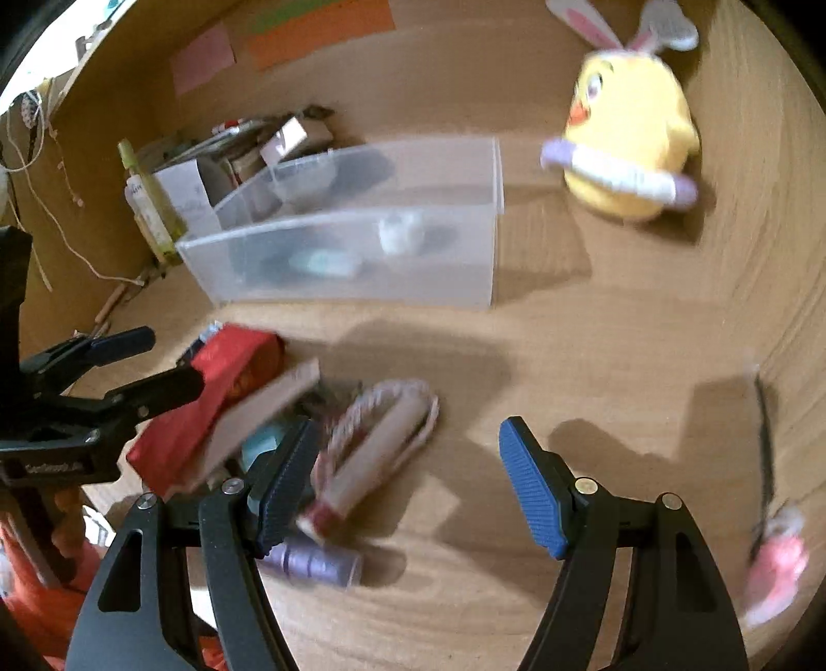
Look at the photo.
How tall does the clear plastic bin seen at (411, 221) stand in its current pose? 0.074m.
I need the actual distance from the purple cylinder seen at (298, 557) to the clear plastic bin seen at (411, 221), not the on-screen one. 0.171m.
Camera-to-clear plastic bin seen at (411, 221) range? 0.164m.
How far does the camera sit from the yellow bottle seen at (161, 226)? 0.324m.
